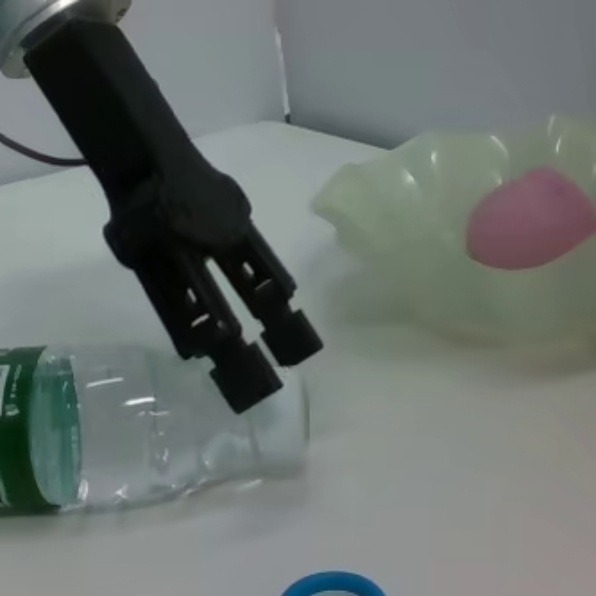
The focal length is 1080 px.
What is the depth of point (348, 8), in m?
0.853
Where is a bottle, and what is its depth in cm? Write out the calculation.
Location: (56, 428)
Opposite edges: (64, 347), (69, 508)
Size in pixels = √((69 − 64)² + (508 − 347)²) = 161 px
Real size ≈ 6.1 cm
Depth = focal length × real size ÷ size in pixels = 1080 × 6.1 ÷ 161 = 40.9 cm
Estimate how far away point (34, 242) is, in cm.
74.1
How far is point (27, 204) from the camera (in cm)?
83.5
